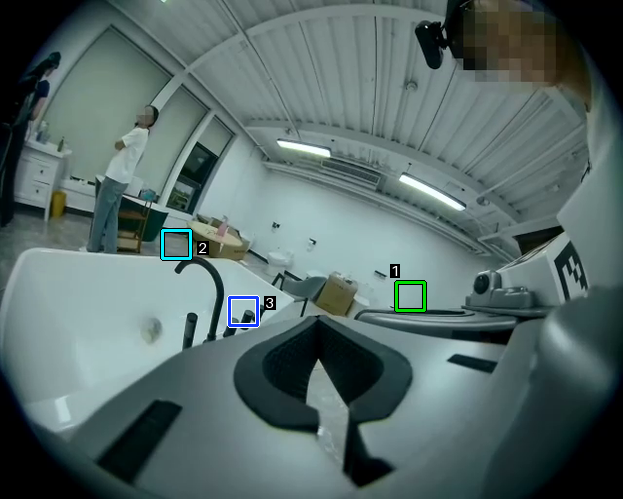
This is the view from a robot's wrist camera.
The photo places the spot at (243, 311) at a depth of 4 ft.
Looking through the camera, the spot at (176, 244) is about 7 ft away.
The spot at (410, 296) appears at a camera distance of 9 ft.
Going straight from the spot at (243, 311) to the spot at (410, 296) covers 11 ft.
